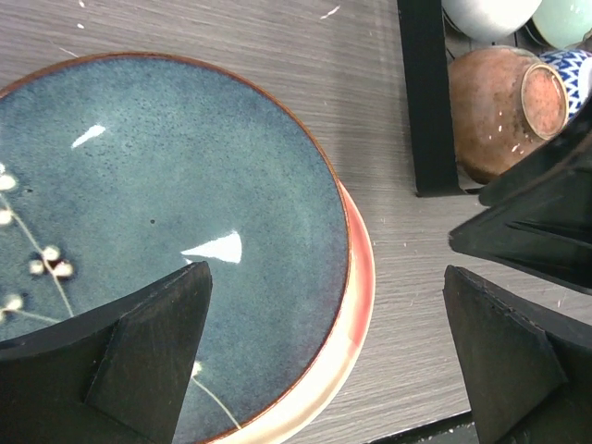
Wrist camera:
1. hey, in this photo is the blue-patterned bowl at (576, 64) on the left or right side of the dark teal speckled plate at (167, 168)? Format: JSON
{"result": "right"}
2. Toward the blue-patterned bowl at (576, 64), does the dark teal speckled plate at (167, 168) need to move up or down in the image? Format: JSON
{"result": "up"}
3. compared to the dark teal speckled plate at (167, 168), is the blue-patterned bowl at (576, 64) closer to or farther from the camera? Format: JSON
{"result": "farther"}
